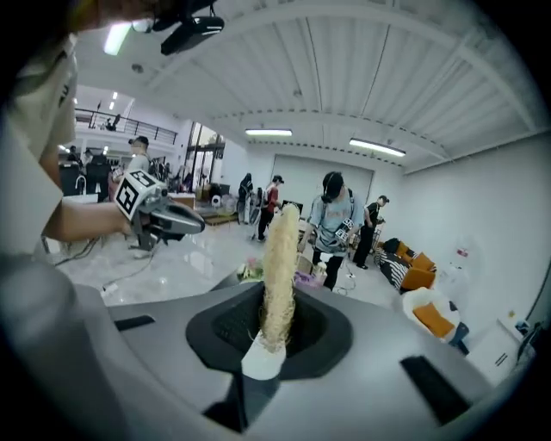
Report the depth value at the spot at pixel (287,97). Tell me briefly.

1.88 m or so.

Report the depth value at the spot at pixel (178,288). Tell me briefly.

1.28 m or so.

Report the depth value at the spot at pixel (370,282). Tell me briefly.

2.04 m or so.

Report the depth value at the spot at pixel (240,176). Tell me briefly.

5.28 m or so.

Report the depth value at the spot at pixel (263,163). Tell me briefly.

4.90 m or so.

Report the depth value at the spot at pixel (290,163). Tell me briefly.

4.67 m or so.

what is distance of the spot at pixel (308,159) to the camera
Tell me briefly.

Depth: 4.40 m.

